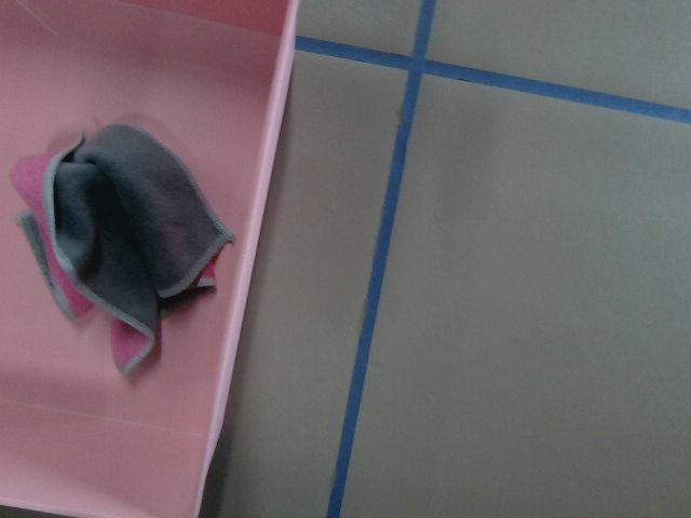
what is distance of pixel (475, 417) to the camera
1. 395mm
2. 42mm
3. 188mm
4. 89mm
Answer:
1.
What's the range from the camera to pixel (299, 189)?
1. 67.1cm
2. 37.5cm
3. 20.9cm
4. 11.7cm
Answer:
2.
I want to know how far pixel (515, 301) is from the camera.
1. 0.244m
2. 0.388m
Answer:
2.
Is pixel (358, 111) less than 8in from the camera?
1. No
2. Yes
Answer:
1.
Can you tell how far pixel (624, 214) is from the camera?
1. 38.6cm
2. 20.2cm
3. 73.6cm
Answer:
1.
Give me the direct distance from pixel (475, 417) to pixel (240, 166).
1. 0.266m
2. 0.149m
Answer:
1.
